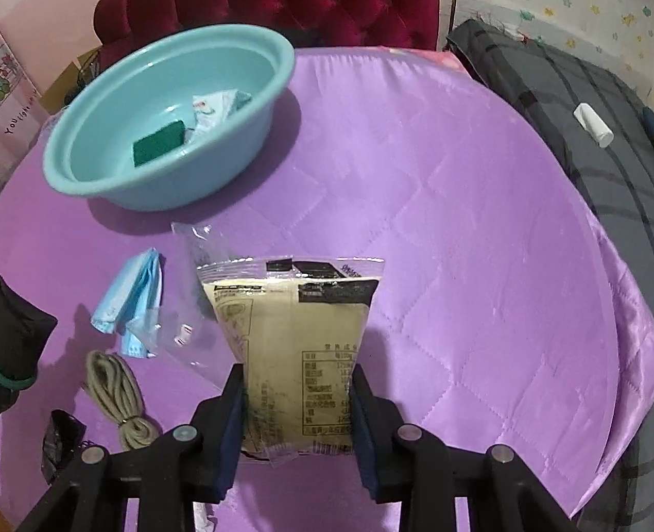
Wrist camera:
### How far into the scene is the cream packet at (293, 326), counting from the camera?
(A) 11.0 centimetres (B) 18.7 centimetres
A

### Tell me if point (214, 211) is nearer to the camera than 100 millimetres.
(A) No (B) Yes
A

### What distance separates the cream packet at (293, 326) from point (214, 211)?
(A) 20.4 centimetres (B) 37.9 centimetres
A

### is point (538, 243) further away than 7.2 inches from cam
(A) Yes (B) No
A

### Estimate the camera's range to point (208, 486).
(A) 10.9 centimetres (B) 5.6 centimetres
B

